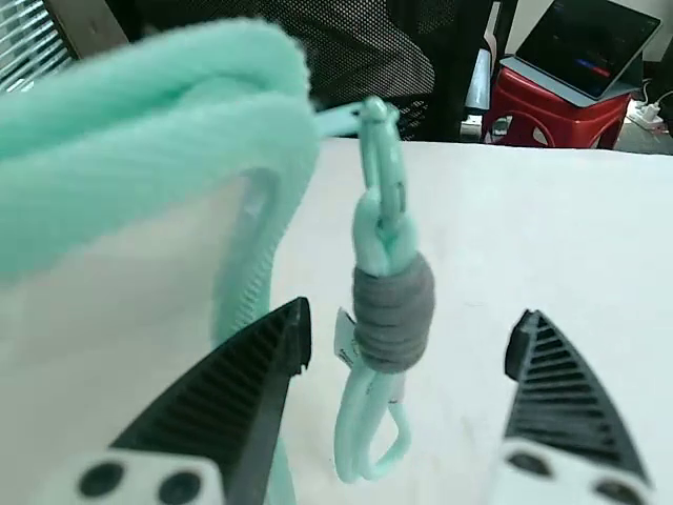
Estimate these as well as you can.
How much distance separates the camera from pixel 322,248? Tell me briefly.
The estimated depth of pixel 322,248 from the camera is 31.6 cm.
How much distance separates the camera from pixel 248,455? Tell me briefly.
The estimated depth of pixel 248,455 from the camera is 8.7 cm.
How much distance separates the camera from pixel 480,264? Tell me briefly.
The estimated depth of pixel 480,264 from the camera is 30.7 cm.
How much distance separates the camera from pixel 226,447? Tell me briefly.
The estimated depth of pixel 226,447 from the camera is 8.5 cm.
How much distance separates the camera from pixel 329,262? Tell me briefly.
The estimated depth of pixel 329,262 from the camera is 30.8 cm.
